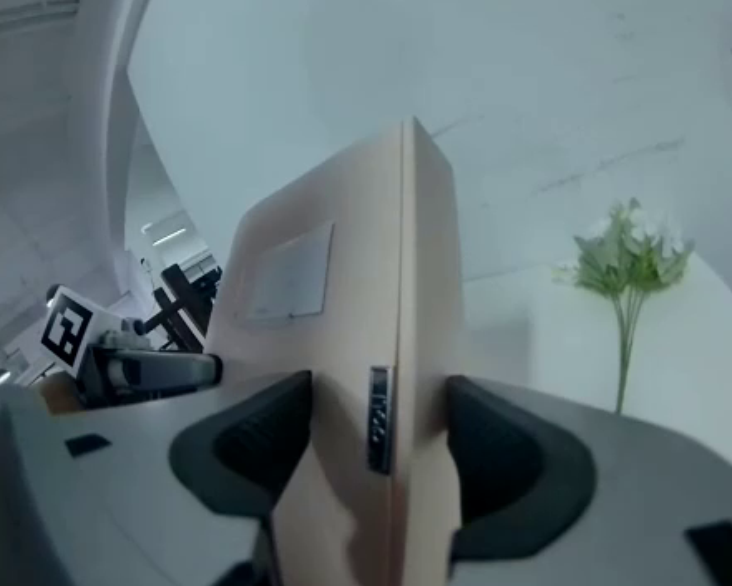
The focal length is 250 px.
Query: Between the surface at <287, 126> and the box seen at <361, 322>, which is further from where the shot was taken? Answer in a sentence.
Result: Of the box seen at <361, 322> and the surface at <287, 126>, the camera is farther from the surface at <287, 126>.
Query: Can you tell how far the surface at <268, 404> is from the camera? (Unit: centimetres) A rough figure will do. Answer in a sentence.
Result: From the viewpoint of this photo, the surface at <268, 404> is 9 centimetres away.
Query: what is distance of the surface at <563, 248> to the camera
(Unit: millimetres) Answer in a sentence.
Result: The camera sees the surface at <563, 248> at a depth of 374 millimetres.
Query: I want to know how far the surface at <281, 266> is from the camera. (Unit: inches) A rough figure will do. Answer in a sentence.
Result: Relative to the camera, the surface at <281, 266> sits at a depth of 6 inches.
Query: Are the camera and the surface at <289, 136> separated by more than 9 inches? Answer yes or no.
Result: yes
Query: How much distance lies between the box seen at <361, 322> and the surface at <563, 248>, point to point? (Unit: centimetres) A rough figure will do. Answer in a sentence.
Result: distance from the box seen at <361, 322> to the surface at <563, 248> is roughly 45 centimetres
